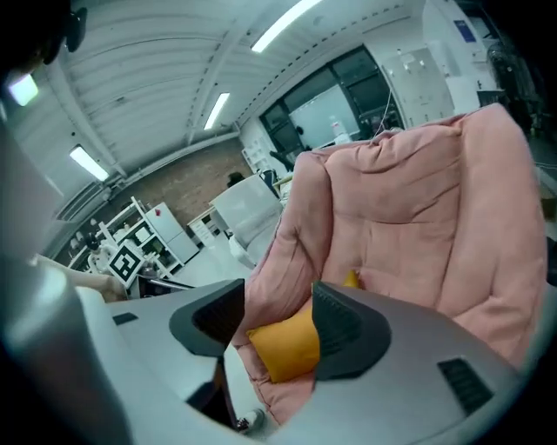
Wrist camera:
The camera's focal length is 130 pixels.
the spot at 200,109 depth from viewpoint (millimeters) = 1956
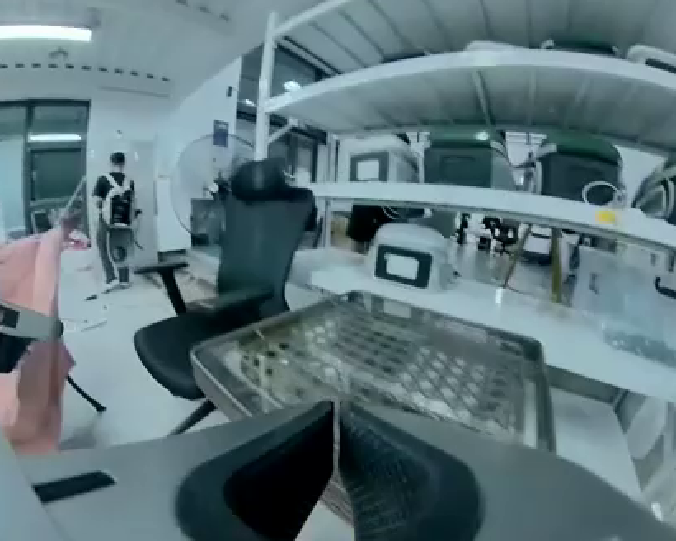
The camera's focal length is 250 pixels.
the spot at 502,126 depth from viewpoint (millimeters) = 953
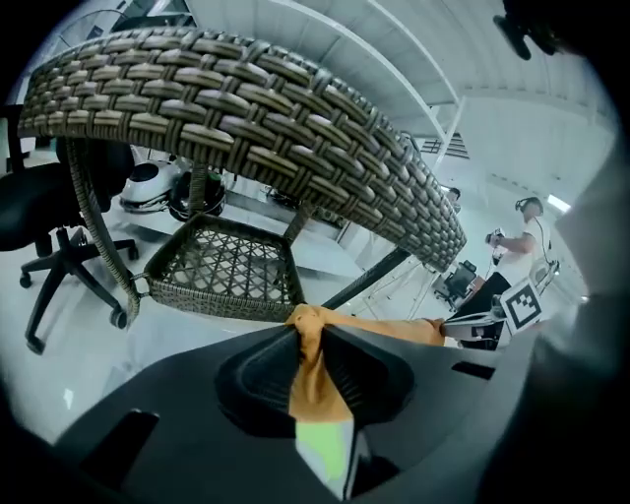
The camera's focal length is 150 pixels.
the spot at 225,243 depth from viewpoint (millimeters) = 483
